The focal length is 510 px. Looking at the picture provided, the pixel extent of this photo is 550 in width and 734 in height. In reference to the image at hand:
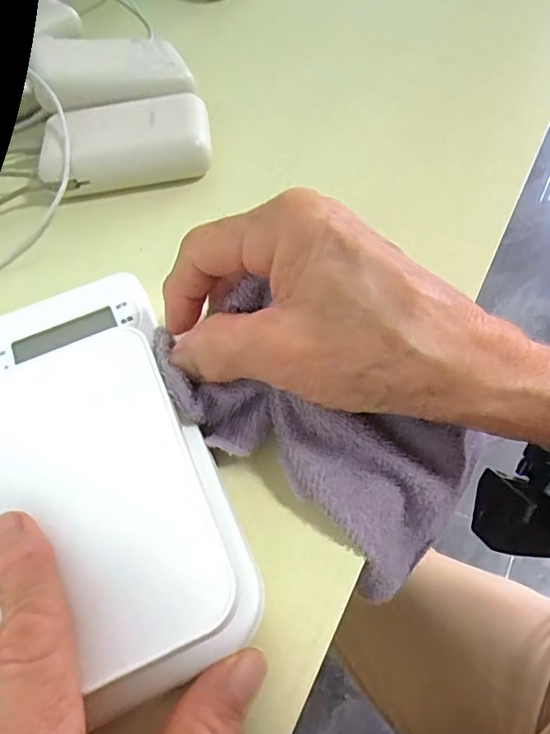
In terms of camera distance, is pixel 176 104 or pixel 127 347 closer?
pixel 127 347

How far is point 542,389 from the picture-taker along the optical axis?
0.535 ft

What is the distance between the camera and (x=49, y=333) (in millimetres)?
240

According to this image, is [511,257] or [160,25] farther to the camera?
[511,257]

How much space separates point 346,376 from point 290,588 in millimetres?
82

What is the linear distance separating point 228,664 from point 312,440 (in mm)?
80

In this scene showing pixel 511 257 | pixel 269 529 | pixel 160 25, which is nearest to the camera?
pixel 269 529

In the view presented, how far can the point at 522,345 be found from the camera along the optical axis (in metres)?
0.168

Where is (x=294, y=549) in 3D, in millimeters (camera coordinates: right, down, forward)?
(7, 69, 194)

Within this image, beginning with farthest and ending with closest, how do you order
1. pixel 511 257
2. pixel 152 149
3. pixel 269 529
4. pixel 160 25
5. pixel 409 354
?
pixel 511 257 > pixel 160 25 > pixel 152 149 > pixel 269 529 > pixel 409 354

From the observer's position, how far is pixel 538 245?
1300mm

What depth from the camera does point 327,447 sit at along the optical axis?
196 millimetres

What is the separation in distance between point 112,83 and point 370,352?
288mm

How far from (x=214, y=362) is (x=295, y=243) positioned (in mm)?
52

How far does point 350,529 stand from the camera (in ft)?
0.619

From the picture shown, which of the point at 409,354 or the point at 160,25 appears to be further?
the point at 160,25

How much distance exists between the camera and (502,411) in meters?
0.164

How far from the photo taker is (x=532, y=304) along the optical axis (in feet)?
4.014

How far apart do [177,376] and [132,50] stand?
0.280 meters

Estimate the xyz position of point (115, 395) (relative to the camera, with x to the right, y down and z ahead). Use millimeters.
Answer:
(-62, 11, 199)

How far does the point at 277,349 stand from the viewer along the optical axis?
6.62 inches

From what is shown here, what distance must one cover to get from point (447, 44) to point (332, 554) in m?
0.721

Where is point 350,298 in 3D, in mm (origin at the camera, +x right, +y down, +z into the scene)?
(24, -22, 161)
